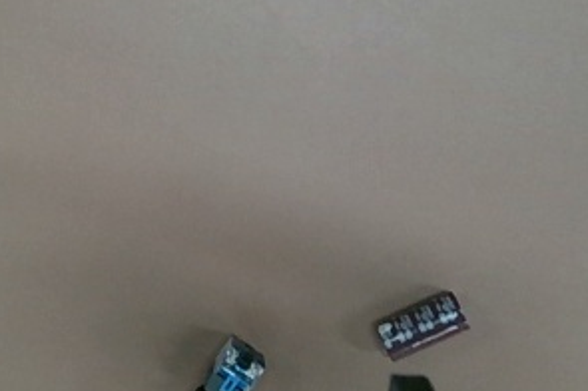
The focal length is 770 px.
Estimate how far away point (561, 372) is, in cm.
57.3
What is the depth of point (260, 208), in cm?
58.4
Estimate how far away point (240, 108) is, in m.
0.580
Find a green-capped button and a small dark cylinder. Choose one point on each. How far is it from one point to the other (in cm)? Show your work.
Green-capped button: at (220, 390), depth: about 56.0 cm
Small dark cylinder: at (419, 326), depth: about 55.7 cm
Gap in the image plane: about 15.2 cm
Depth gap = 56.0 - 55.7 = 0.3 cm
Straight-line distance = sqrt(gap in the image plane^2 + depth gap^2) = sqrt(15.2^2 + 0.3^2) = 15.2 cm
